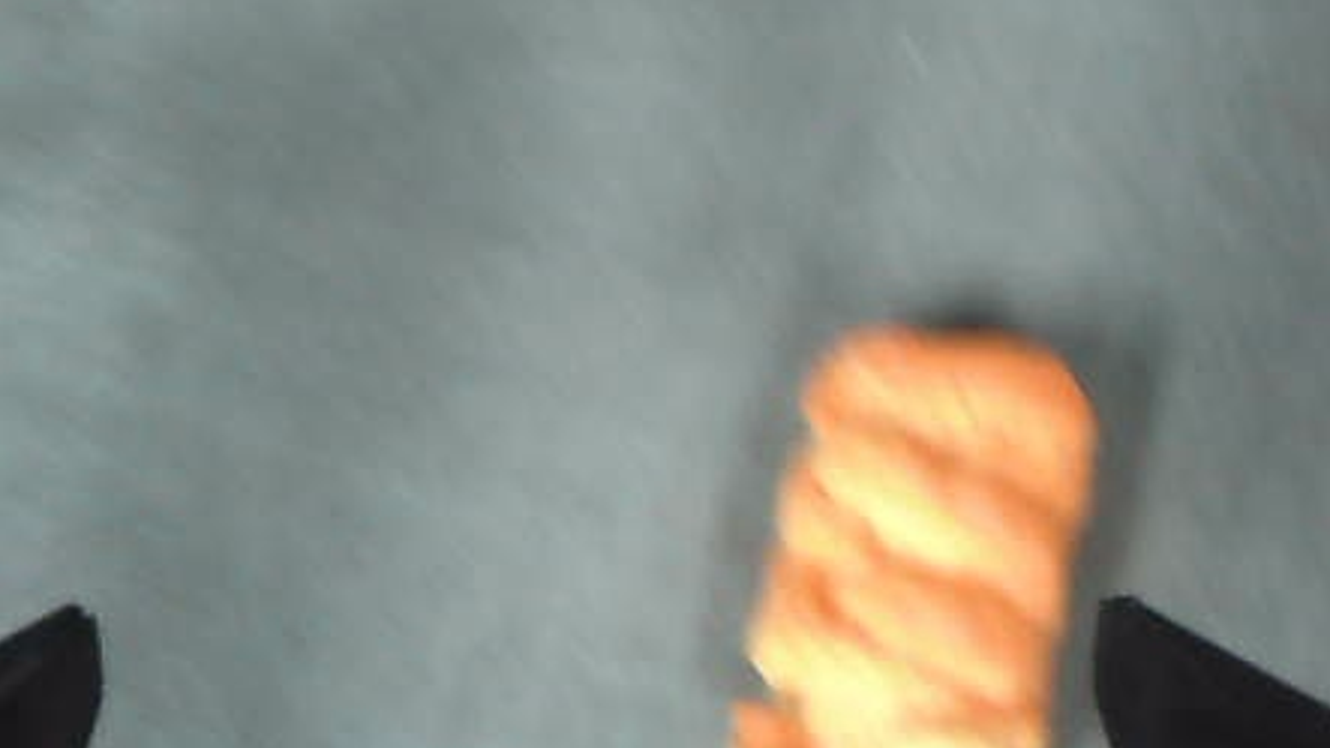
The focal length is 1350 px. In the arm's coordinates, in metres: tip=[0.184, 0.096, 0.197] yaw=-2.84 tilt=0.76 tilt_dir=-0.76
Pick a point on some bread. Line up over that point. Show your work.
Bread: pixel (917, 611)
Where the gripper would land: (928, 675)
Offset right in the image ≈ -0.002 m
Offset up in the image ≈ 0.012 m
Image right, in the arm's axes = (cos(yaw), sin(yaw)) = (cos(-2.84), sin(-2.84)) = (-0.955, -0.297)
Image up, in the arm's axes = (-sin(yaw), cos(yaw)) = (0.297, -0.955)
Move = offset right · image right + offset up · image up = -0.002 · (-0.955, -0.297) + 0.012 · (0.297, -0.955) = (0.005, -0.011) m
New position = tip + move = (0.184, 0.096) + (0.005, -0.011) = (0.189, 0.085) m
Distance to move = √(0.005² + (-0.011)²) = 0.012 m
Lined up before moving (within 0.02 m)? 0.012 < 0.02, so yes
